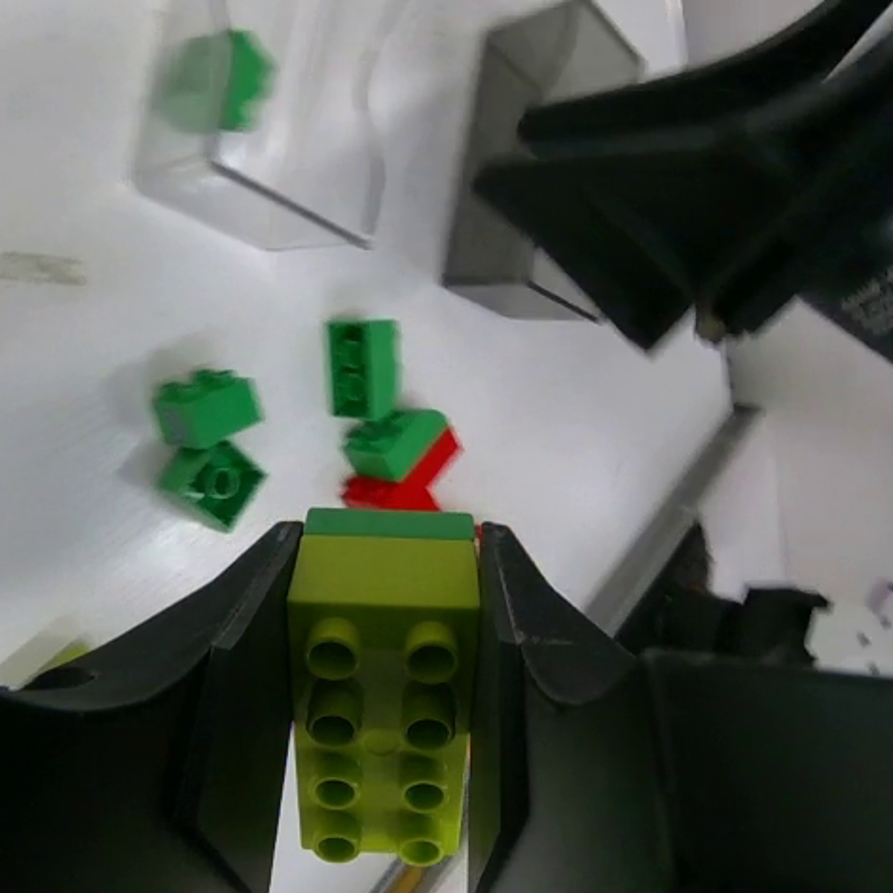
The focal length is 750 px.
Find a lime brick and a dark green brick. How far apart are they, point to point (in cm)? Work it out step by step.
Lime brick: pixel (383, 702), depth ≈ 12.7 cm
Dark green brick: pixel (387, 524), depth ≈ 13.6 cm
Offset in the image plane ≈ 3.0 cm
Depth offset = 13.6 − 12.7 = 0.9 cm
Distance = √(offset in the image plane² + depth offset²) = √(3.0² + 0.9²) = 3.1 cm
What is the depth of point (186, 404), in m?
0.288
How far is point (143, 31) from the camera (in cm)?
28.9
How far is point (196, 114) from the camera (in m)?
0.263
